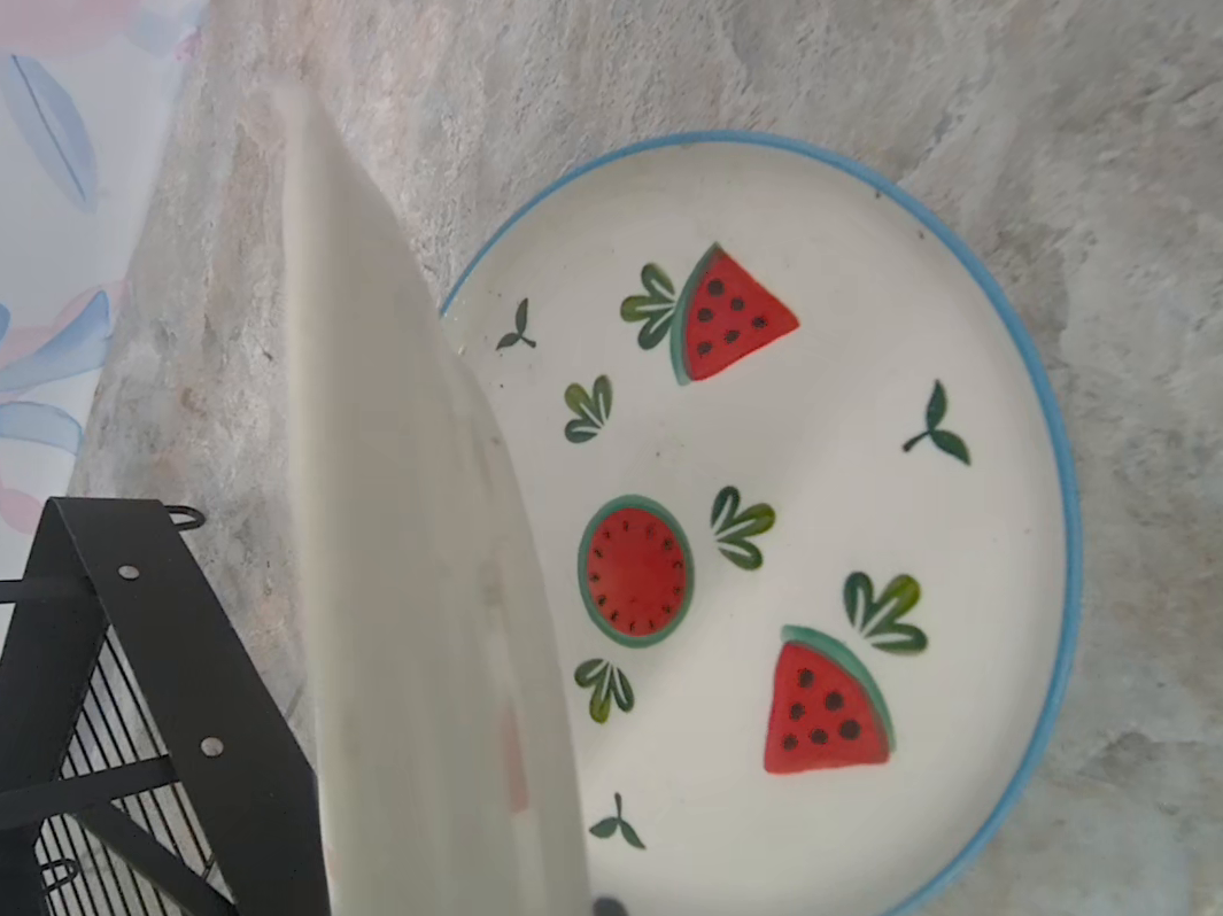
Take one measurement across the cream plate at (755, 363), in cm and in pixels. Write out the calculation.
Actual size ≈ 18.7 cm
Opposite edges: (690, 134), (896, 914)
Size in pixels = √((896 - 690)² + (914 - 134)²) = 807 px
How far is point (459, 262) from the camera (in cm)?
28.9
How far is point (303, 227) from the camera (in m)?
0.087
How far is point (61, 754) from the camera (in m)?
0.469
